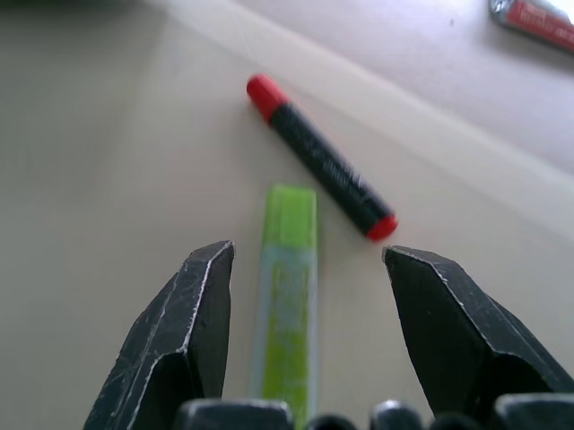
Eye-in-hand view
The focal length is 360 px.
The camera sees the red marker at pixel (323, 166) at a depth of 17.9 centimetres.
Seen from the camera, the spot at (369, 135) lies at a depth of 20.5 centimetres.
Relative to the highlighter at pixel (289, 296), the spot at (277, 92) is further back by 5.3 centimetres.
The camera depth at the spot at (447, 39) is 26.1 centimetres.
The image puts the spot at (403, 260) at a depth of 9.1 centimetres.
